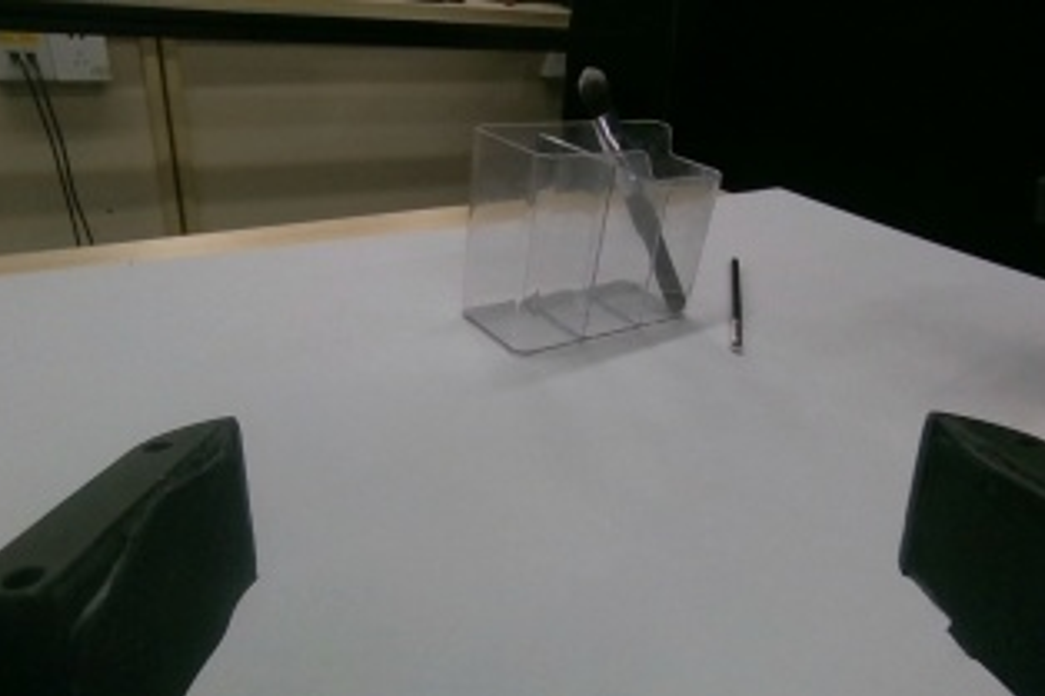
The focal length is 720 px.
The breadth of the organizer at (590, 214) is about 13.0 cm.
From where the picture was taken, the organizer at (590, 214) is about 34.5 cm away.
